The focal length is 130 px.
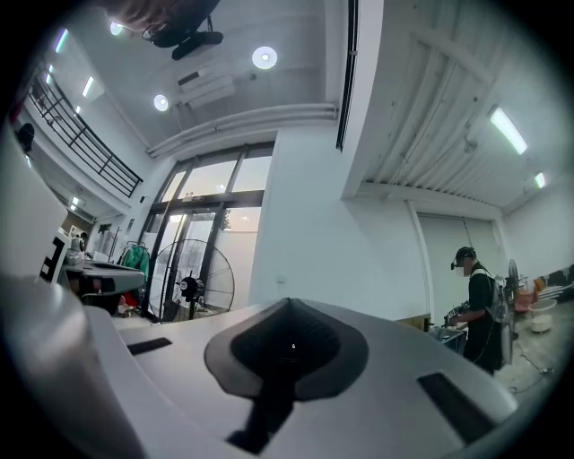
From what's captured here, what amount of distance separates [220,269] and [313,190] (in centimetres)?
210.4

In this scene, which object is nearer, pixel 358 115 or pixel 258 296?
pixel 358 115

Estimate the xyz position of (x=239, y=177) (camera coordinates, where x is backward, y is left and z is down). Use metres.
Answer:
(-3.035, 1.192, -1.275)

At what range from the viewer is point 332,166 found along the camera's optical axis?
237.9 cm

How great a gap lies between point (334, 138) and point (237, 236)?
3.117 meters

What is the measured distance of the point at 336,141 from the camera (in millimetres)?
2514

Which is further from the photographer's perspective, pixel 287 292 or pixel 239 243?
pixel 239 243

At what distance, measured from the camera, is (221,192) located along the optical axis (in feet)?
9.448

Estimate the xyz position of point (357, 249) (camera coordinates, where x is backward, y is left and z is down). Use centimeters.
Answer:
(-172.0, -93.3, 26.2)

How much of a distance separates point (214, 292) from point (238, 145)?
401.3 centimetres

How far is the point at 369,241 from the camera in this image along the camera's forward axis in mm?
1743

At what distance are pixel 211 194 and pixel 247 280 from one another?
2229 mm

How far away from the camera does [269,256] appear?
70.98 inches

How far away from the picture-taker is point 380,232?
1776mm

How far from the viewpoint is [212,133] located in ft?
11.063

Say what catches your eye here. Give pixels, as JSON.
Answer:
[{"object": "person", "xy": [481, 305]}]

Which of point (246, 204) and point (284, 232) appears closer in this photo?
point (284, 232)

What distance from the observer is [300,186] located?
223.8 centimetres
